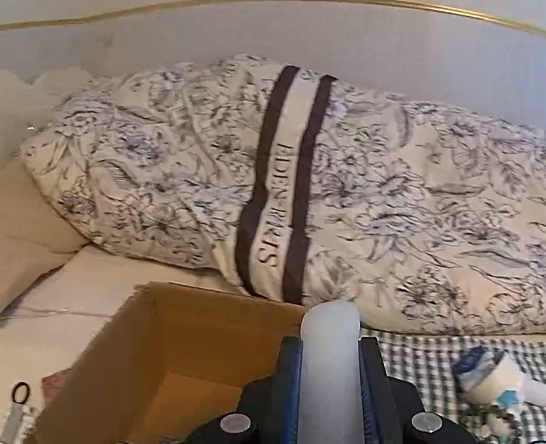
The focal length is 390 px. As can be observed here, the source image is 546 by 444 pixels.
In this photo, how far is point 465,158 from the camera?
75.6 cm

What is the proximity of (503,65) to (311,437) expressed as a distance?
4.365ft

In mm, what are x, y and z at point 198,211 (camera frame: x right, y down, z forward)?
(-122, -17, 635)

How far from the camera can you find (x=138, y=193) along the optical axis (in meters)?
0.69

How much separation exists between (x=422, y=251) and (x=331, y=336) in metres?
0.55

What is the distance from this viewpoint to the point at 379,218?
28.25 inches

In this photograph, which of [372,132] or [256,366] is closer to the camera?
[256,366]

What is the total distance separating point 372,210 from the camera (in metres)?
0.73

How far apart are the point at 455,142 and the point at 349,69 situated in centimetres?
54.7

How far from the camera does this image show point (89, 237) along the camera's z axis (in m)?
0.78

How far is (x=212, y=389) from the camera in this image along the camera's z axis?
0.46 metres

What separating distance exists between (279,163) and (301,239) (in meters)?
0.23

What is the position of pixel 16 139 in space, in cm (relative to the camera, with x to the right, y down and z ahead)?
(-82.5, -27.4, 102.8)

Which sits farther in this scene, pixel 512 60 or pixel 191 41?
pixel 191 41

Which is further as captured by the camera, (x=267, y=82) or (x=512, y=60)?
(x=512, y=60)

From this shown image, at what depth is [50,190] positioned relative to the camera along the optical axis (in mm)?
741

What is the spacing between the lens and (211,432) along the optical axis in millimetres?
73

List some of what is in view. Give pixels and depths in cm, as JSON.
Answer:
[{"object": "floral duvet", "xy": [405, 209], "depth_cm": 72.8}, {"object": "cardboard box", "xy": [165, 374], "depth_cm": 47.5}]
